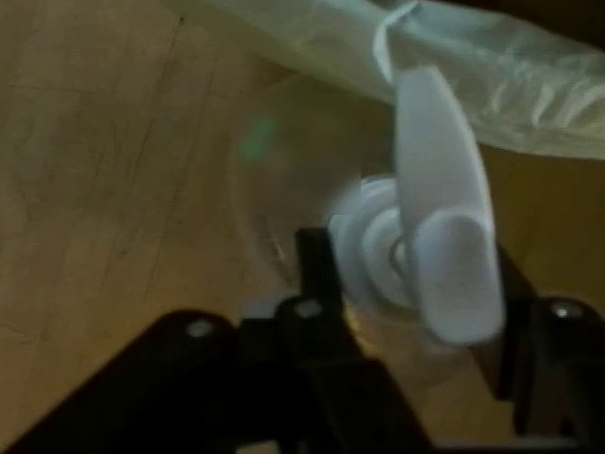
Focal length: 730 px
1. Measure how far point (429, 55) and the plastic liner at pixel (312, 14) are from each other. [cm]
About 2.8 cm apart.
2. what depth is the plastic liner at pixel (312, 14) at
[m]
About 0.160 m.
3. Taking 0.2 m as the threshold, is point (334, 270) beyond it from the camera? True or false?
false
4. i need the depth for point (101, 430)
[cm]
Estimated at 9.4 cm.
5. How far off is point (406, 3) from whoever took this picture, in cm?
Approximately 16.4 cm.
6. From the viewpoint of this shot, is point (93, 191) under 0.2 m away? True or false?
false
